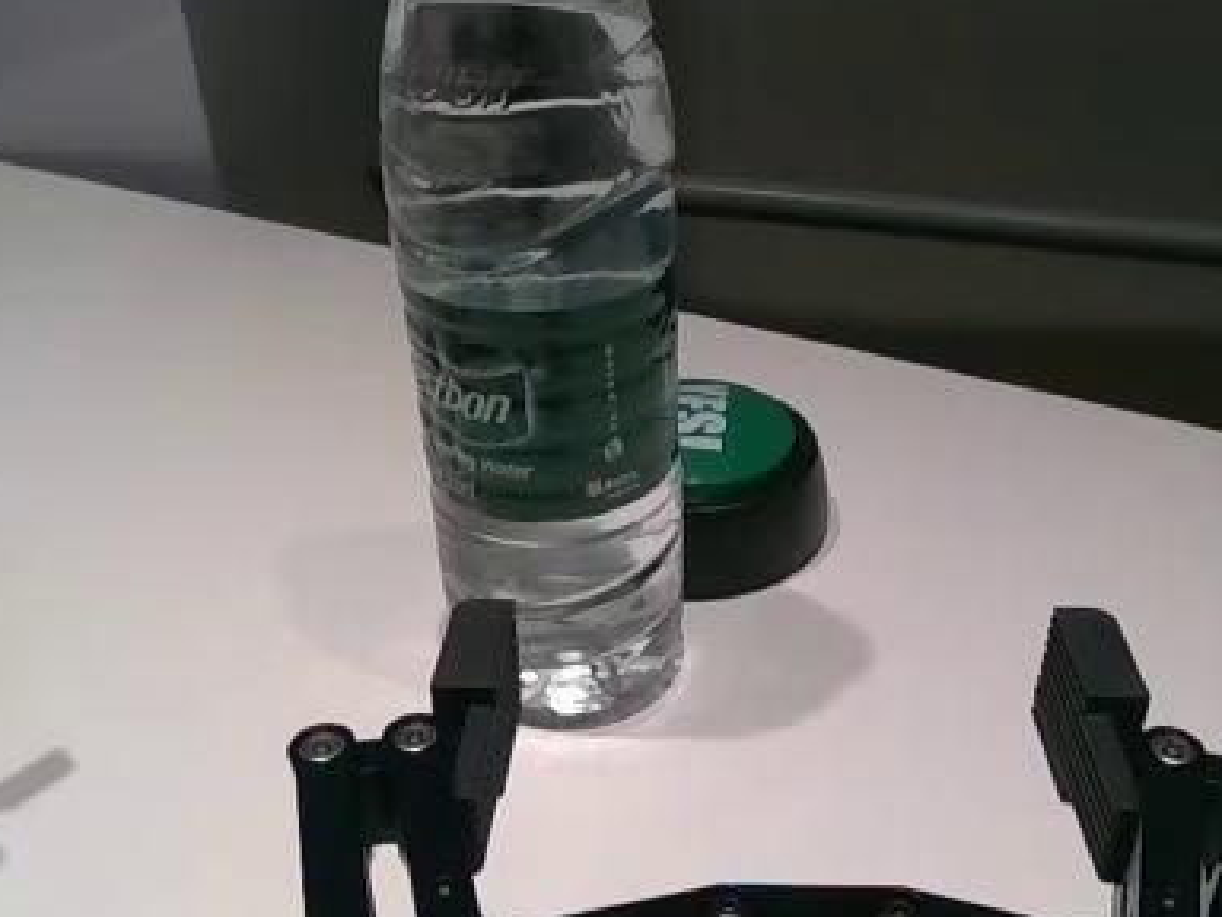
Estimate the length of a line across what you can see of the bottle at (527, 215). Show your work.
True span ≈ 5.9 cm
Edges: (390, 218), (674, 212)
Span in the image = √((674 - 390)² + (218 - 212)²) = 284 px
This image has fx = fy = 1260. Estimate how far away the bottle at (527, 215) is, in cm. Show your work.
Depth = focal length · true span / span in the image = 1260 · 5.9 / 284 = 26.2 cm
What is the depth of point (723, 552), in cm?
37.2
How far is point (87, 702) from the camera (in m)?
0.340
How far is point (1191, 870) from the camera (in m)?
0.132
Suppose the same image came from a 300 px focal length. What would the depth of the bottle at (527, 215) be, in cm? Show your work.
Depth = focal length · true span / span in the image = 300 · 5.9 / 284 = 6.2 cm
